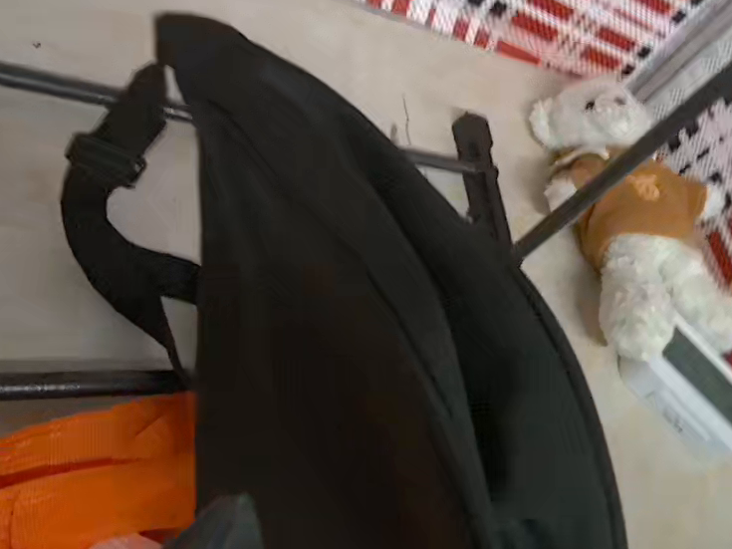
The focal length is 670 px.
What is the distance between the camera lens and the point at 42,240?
46.2 centimetres

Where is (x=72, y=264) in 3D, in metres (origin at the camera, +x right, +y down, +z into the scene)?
(-0.161, -0.011, 0.463)

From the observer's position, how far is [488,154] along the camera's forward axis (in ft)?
2.101

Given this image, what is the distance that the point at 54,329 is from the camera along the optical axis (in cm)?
44.5

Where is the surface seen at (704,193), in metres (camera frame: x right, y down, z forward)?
(0.363, -0.076, 0.662)

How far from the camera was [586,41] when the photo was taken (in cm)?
80.4

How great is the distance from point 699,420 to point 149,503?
44.9 cm

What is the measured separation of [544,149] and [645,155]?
26.7 centimetres

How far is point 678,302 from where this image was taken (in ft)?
2.050

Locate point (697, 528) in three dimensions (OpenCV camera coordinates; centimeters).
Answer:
(29.6, 21.6, 58.6)

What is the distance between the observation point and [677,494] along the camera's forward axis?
593mm

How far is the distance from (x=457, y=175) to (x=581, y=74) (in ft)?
1.072

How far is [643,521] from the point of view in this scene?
22.18 inches

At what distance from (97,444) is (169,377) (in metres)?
0.059

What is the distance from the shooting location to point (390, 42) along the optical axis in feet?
2.257

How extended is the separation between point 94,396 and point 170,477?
6.4cm

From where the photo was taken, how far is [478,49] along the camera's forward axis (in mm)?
752
